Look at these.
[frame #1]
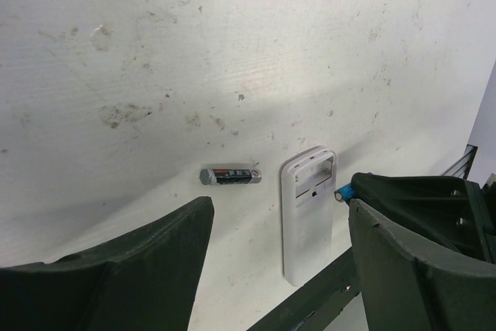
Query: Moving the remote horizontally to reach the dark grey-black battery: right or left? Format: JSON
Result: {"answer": "left"}
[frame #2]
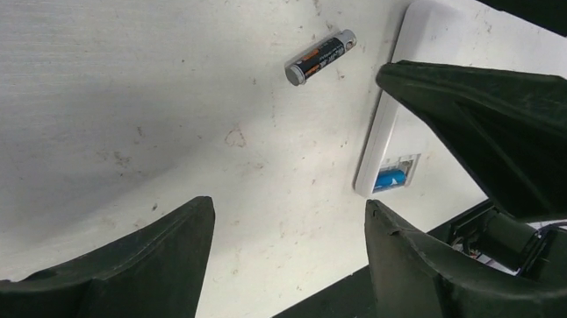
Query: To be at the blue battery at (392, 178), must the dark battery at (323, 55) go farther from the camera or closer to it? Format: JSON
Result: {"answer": "farther"}
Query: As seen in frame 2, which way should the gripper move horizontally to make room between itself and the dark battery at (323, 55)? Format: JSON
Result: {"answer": "left"}
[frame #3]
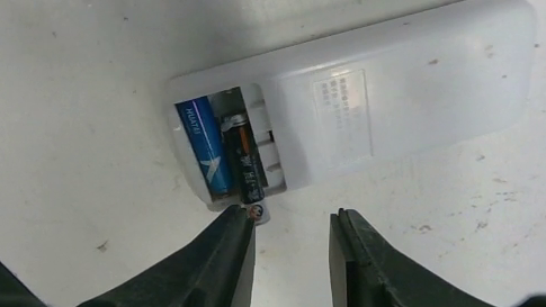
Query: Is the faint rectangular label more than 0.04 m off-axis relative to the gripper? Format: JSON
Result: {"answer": false}
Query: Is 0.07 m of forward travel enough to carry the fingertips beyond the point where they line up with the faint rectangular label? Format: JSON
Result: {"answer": true}
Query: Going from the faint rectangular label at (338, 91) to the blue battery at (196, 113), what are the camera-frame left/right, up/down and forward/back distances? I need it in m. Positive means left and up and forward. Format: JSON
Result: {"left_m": 0.047, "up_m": -0.007, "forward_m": -0.004}
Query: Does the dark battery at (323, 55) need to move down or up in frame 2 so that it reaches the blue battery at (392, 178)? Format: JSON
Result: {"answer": "down"}
